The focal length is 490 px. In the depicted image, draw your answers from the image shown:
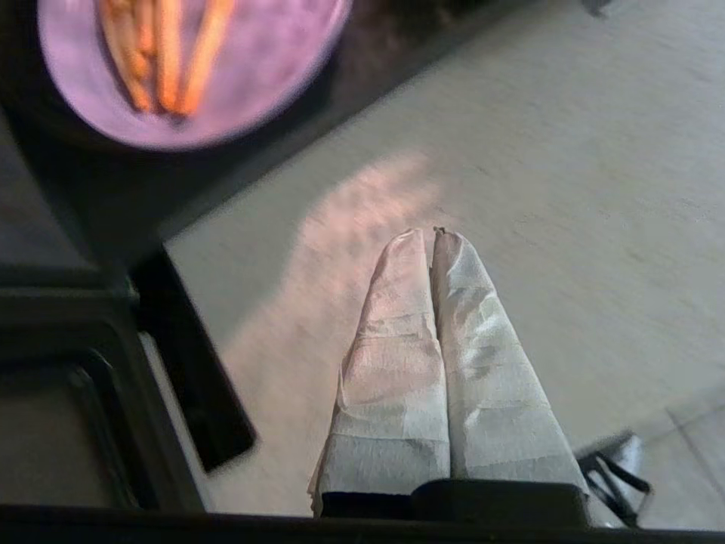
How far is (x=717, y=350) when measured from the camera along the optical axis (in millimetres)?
282

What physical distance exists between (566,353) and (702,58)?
204mm

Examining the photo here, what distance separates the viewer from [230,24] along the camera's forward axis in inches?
11.21

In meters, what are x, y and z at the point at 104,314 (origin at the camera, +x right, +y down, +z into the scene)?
(-0.176, 0.029, 0.336)

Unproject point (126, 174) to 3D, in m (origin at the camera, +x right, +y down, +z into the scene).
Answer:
(-0.160, -0.066, 0.335)

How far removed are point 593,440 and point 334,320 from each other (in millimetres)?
186

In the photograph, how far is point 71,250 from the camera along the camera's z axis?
331 mm

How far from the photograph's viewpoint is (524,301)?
0.315 metres

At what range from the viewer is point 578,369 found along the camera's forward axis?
303 mm

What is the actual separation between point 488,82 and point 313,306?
19.6 centimetres

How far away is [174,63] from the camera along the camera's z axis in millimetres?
288

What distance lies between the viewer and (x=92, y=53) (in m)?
0.307

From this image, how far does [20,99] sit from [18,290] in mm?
134

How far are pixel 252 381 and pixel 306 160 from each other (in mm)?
165

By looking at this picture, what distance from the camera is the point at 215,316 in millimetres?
365

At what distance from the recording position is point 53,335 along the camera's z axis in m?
0.307

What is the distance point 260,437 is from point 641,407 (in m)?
0.254

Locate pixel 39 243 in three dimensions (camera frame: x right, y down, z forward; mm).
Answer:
(-206, -18, 317)
